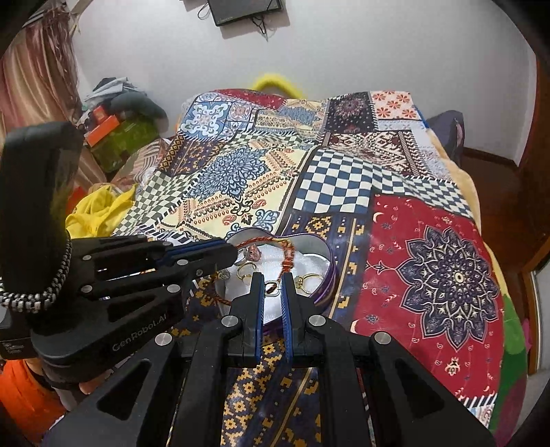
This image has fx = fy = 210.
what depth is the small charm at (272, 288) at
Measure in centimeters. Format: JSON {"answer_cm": 16.2}
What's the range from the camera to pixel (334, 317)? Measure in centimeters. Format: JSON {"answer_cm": 14.9}
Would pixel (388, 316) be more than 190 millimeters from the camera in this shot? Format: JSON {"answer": false}
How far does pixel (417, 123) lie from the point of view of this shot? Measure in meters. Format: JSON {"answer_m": 0.392}
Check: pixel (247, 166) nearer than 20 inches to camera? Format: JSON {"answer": true}
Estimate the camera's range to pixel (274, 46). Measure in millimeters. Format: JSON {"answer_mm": 914}
